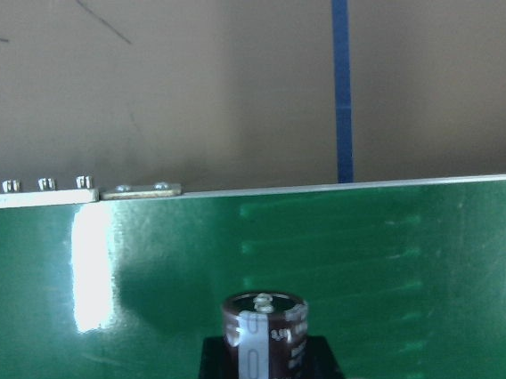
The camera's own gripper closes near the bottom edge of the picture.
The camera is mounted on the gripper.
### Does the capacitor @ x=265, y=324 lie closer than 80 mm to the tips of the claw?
Yes

